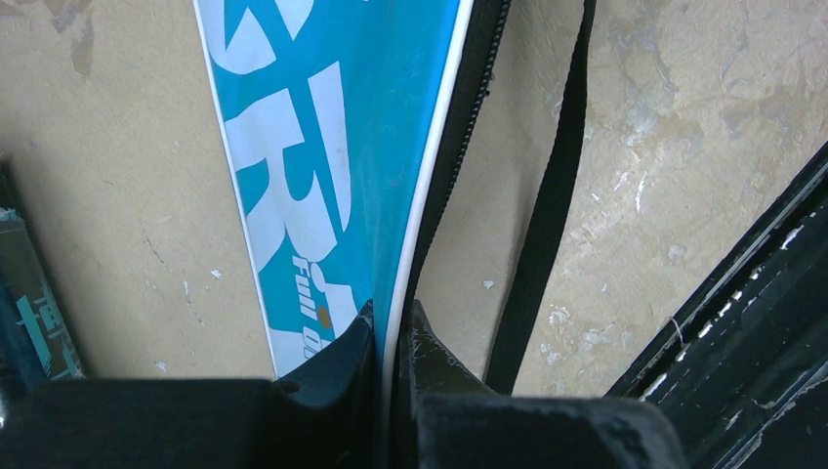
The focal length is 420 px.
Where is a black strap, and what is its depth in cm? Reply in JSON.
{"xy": [547, 222], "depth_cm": 24.2}
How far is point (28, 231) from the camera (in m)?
0.259
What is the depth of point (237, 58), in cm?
20.9
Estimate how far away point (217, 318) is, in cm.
25.8
